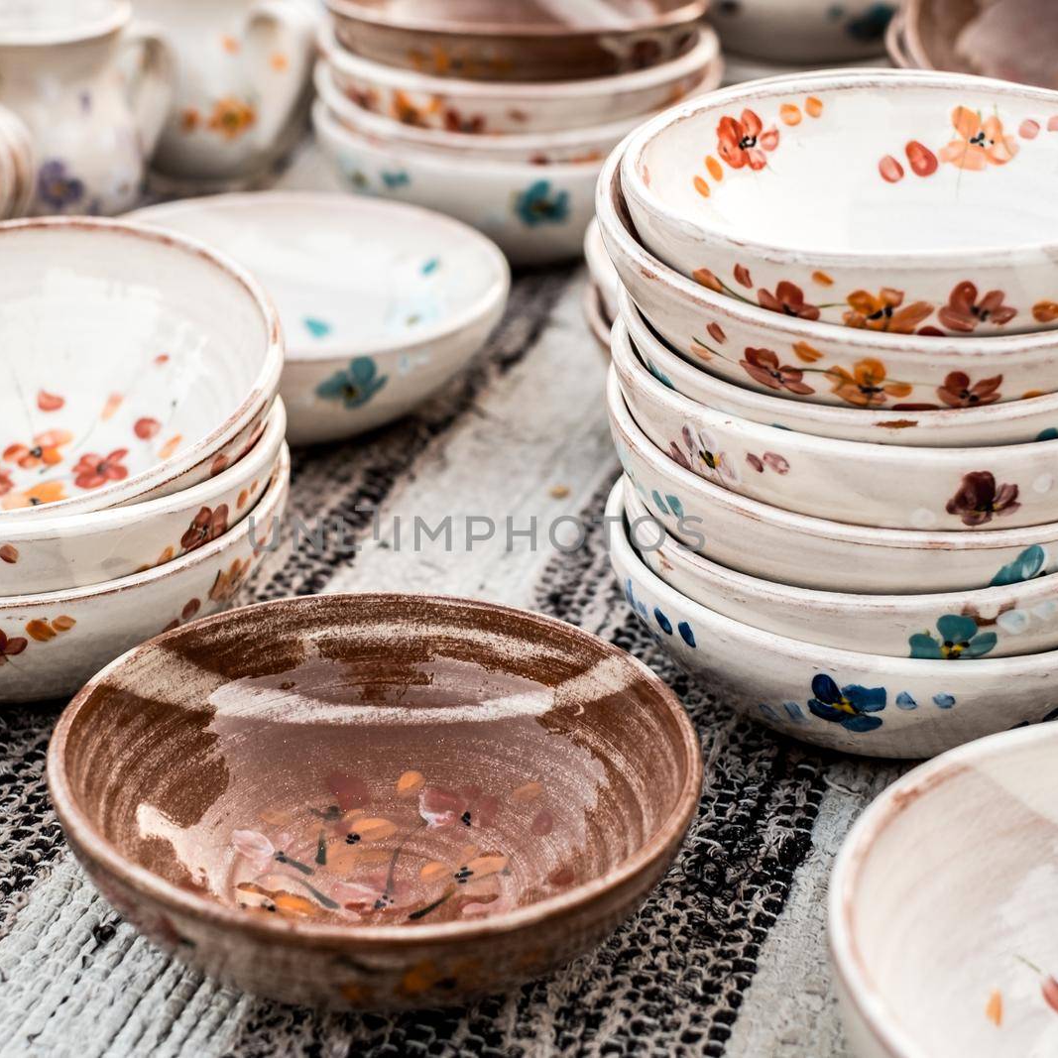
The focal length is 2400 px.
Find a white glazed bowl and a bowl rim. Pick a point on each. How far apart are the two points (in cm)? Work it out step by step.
White glazed bowl: at (882, 354), depth ≈ 60.5 cm
Bowl rim: at (378, 935), depth ≈ 55.5 cm
Difference across the image ≈ 18.7 cm
Depth difference = 60.5 − 55.5 = 5.0 cm
Straight-line distance = √(difference across the image² + depth difference²) = √(18.7² + 5.0²) = 19.4 cm
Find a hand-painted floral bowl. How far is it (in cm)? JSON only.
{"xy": [377, 795], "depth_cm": 66.5}
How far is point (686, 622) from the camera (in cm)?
66.8
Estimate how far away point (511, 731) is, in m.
0.67
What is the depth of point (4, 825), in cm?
67.8
